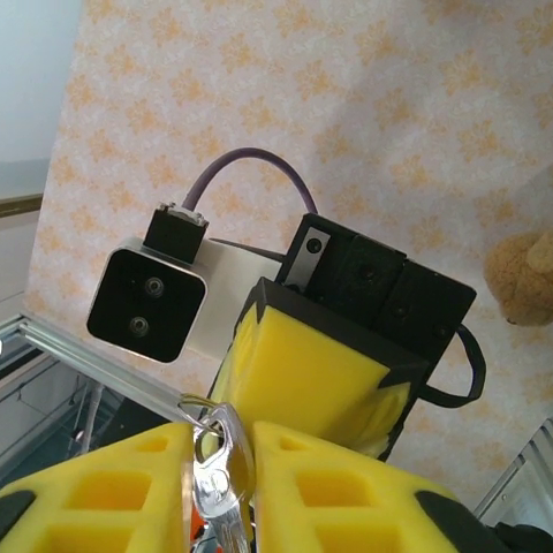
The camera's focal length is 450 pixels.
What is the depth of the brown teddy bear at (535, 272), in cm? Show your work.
True span ≈ 11.5 cm
Endpoints: (535, 233), (535, 325)
Apparent span = 325 − 233 = 92 px
Distance = focal length × true span ÷ apparent span = 450 × 11.5 ÷ 92 = 56.2 cm
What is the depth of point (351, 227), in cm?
69.0
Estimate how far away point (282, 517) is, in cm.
5.9
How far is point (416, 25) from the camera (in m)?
0.60
